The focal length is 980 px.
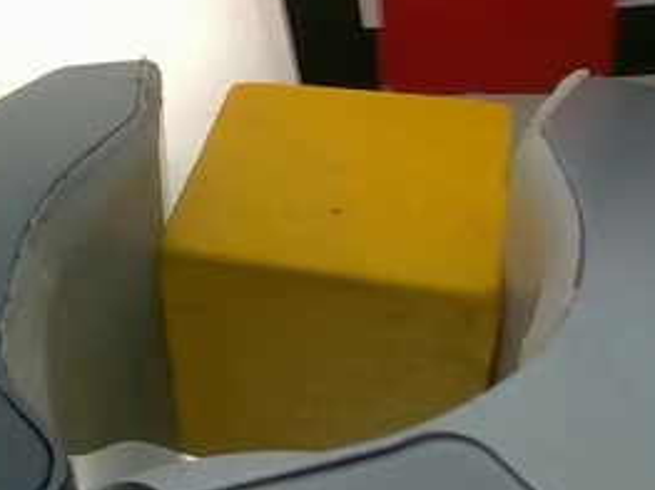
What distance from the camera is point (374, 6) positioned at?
0.223 meters

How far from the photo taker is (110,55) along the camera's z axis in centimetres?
24.0

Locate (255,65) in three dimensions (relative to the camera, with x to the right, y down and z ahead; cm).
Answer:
(-1.8, -4.4, 23.8)

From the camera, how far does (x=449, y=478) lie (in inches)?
2.49

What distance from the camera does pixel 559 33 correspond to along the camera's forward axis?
0.176 metres

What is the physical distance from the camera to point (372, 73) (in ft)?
0.777

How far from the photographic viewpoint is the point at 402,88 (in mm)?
188

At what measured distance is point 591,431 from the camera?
66mm

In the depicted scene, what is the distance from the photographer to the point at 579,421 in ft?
0.220

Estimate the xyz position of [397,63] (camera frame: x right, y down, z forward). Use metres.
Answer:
(0.013, -0.034, 0.184)

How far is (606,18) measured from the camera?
6.80 inches
